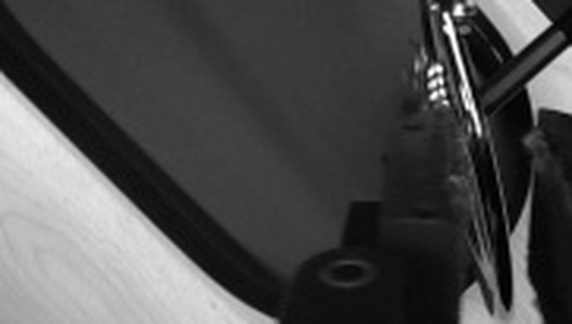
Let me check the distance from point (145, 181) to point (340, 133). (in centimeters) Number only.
8.9
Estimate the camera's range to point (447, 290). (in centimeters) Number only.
7.8
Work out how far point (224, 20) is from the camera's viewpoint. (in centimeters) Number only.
31.6
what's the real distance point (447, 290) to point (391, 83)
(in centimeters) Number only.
23.3
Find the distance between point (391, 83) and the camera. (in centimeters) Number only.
30.4
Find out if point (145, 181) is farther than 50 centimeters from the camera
No
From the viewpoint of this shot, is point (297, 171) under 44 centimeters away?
Yes
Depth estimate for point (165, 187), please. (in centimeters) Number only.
32.4
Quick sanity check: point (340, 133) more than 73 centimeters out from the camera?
No
